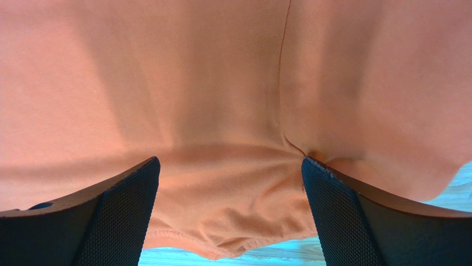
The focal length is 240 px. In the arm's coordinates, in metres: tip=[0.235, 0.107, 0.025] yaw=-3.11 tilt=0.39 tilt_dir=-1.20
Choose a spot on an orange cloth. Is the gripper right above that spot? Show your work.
Orange cloth: pixel (228, 87)
Going straight down, the gripper lands at: (235, 147)
Error right in the picture ≈ -0.004 m
Error up in the picture ≈ 0.042 m
Picture right, in the arm's axes = (cos(yaw), sin(yaw)) = (cos(-3.11), sin(-3.11)) = (-1.000, -0.032)
Picture up, in the arm's axes = (-sin(yaw), cos(yaw)) = (0.032, -1.000)
Move = error right × picture right + error up × picture up = -0.004 × (-1.000, -0.032) + 0.042 × (0.032, -1.000) = (0.005, -0.042) m
New position = tip + move = (0.235, 0.107) + (0.005, -0.042) = (0.240, 0.065) m
Length of the move = √(0.005² + (-0.042)²) = 0.042 m
Lined up (within 0.02 m)? 0.042 ≥ 0.02, so no
